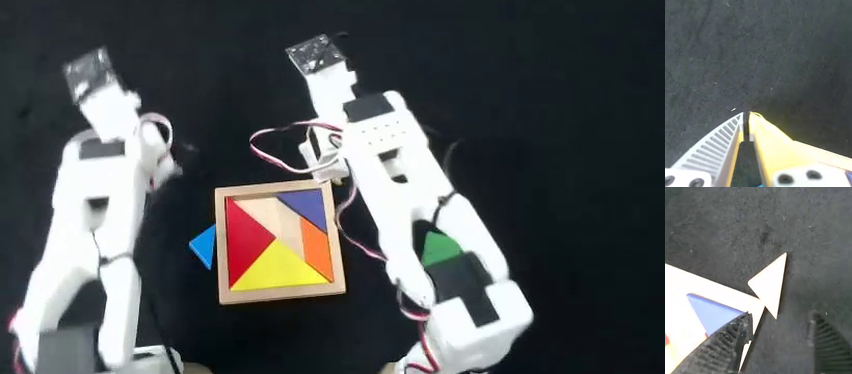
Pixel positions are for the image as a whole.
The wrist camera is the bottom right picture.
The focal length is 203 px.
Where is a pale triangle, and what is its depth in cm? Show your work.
Pixel: (771, 284)
Opposite edges: (748, 281), (782, 286)
Size in the image = sqrt((782 - 748)^2 + (286 - 281)^2) = 34 px
Real size ≈ 2.6 cm
Distance = focal length * real size / size in the image = 203 * 2.6 / 34 = 15.5 cm
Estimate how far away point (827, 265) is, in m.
0.152
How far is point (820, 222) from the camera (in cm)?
14.4
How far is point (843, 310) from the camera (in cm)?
16.1
